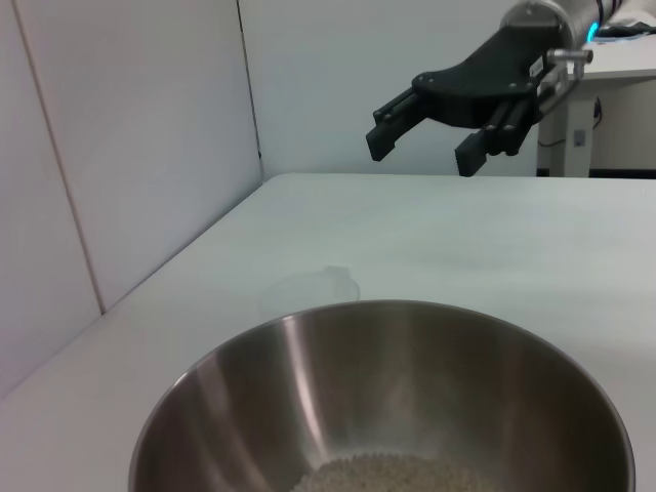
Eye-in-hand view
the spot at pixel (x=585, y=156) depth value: 65.7 in
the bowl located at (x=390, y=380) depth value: 15.5 in
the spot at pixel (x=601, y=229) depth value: 25.5 in
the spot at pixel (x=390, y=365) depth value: 15.5 in
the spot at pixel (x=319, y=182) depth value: 34.1 in
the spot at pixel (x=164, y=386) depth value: 19.0 in
